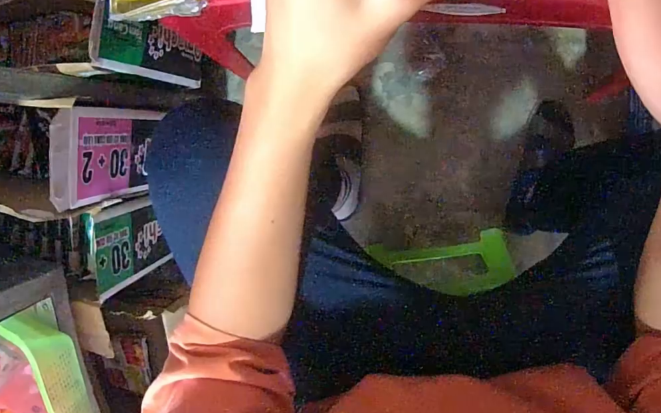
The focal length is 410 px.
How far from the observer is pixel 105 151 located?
1.433 ft

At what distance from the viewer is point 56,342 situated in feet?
1.22

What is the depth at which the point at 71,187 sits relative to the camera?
15.02 inches

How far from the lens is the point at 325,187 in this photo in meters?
0.69

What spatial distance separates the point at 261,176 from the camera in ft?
0.79

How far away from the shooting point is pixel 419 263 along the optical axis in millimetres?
639

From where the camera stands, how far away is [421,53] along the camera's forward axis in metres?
0.73
